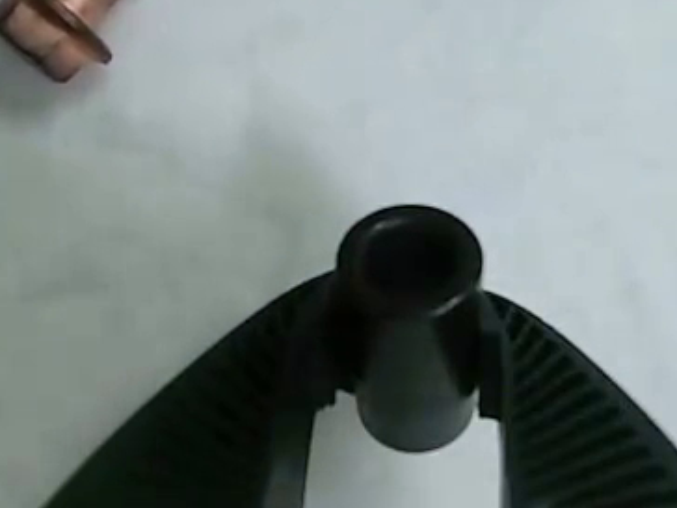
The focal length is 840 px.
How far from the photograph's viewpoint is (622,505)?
0.084 metres

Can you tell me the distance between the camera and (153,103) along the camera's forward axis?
0.487 ft

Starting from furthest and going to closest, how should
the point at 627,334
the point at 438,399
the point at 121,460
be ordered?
the point at 627,334 > the point at 438,399 > the point at 121,460

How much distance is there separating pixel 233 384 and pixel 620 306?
72 millimetres

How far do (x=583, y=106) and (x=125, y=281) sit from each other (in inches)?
3.35

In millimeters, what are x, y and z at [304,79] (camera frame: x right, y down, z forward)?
(-6, -31, 148)

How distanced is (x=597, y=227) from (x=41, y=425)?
0.099 m

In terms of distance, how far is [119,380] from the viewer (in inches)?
5.78

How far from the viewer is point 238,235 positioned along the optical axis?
147 millimetres

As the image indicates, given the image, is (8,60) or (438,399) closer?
(438,399)

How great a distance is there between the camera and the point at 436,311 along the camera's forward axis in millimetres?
105

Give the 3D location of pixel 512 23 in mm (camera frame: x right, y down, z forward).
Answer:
(31, -42, 147)

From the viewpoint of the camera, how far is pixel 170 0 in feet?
0.489

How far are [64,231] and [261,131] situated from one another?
1.44 inches

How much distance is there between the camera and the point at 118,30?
0.149 metres

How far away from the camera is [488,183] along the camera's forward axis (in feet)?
0.479

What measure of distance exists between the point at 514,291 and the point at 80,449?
0.076 meters

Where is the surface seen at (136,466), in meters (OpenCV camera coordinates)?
(-0.021, 0.022, 0.095)

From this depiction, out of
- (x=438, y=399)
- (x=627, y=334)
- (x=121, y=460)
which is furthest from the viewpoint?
(x=627, y=334)

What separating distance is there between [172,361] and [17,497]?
0.104ft

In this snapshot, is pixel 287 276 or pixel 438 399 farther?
pixel 287 276

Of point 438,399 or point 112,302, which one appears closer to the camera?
point 438,399

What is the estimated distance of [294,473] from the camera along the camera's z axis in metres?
0.105
